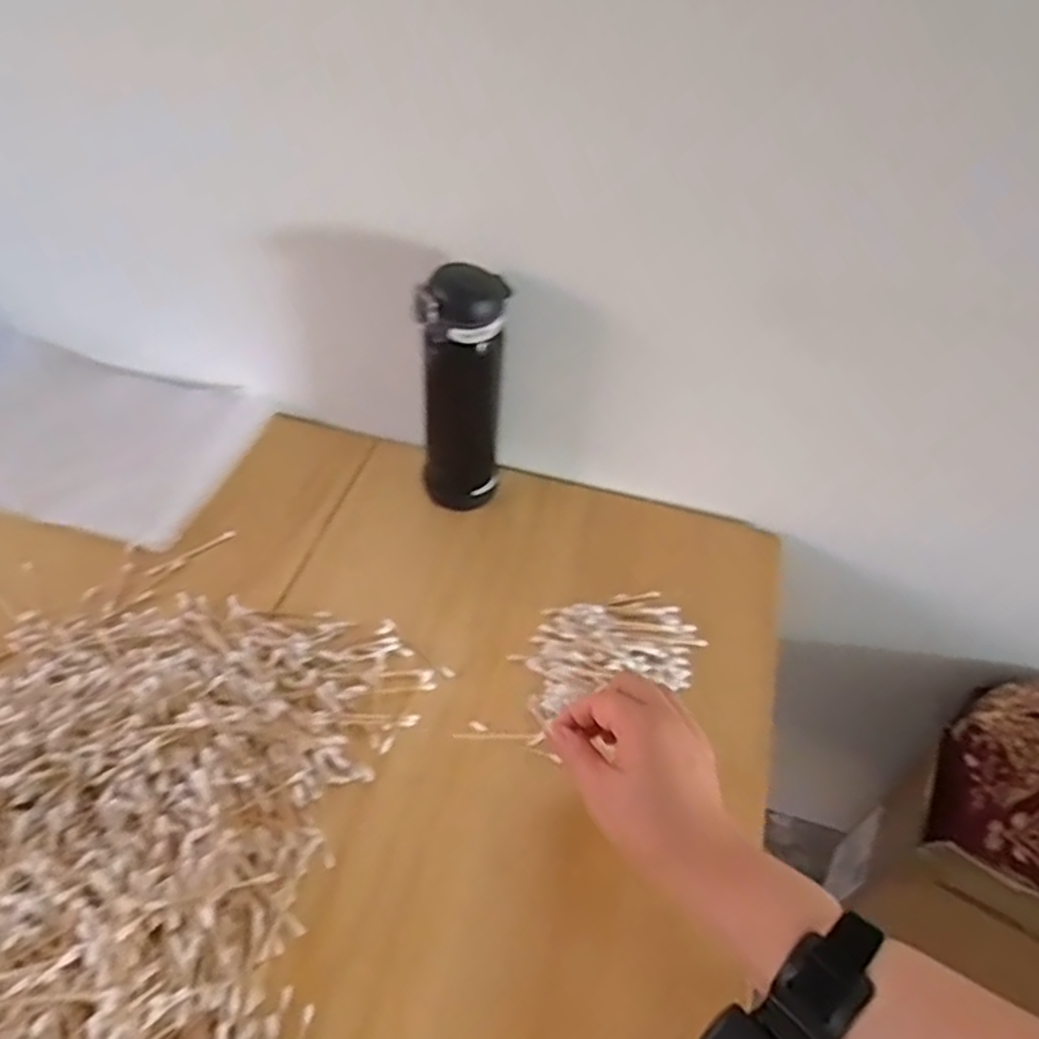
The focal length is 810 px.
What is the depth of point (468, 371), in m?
0.62
